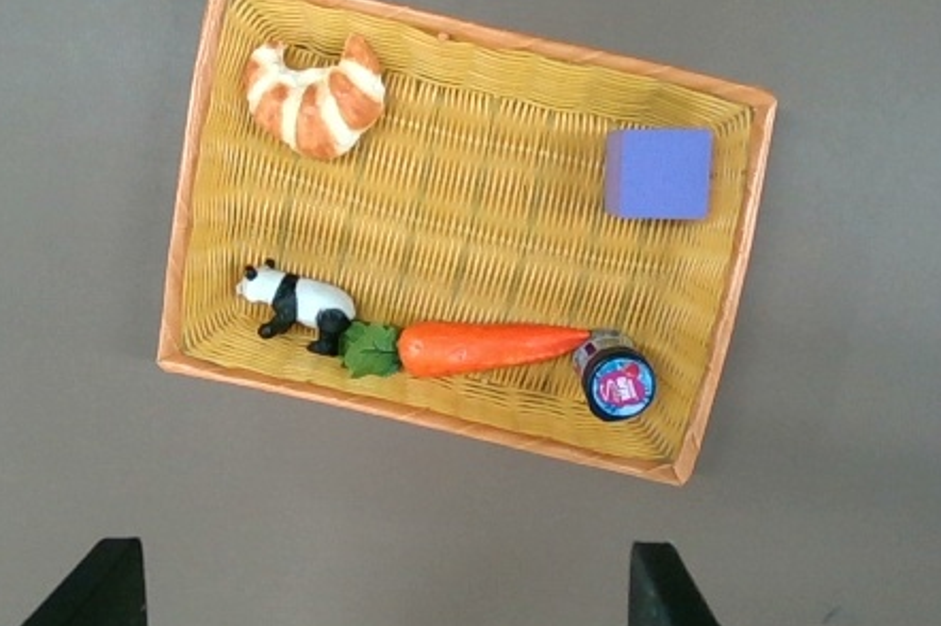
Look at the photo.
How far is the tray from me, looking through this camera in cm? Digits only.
63.7

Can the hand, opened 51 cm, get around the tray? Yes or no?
yes

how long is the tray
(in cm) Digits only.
40.2

